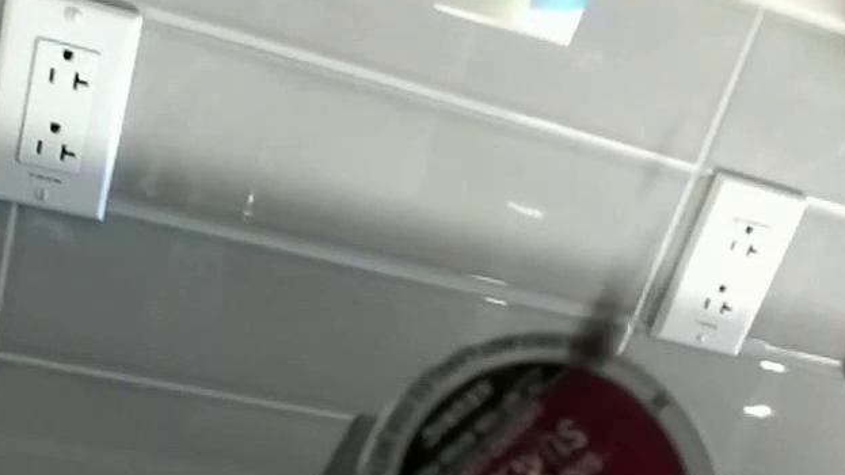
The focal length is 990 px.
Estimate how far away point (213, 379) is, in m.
0.619
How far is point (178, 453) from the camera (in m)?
0.635
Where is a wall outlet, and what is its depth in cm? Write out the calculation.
Position in the image: (749, 220)
Opposite edges: (697, 347), (762, 184)
Span in the image = √((762 - 697)² + (347 - 184)²) = 175 px
Physical span ≈ 11.3 cm
Distance from the camera = focal length · physical span / span in the image = 990 · 11.3 / 175 = 63.9 cm
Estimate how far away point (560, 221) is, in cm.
62.4
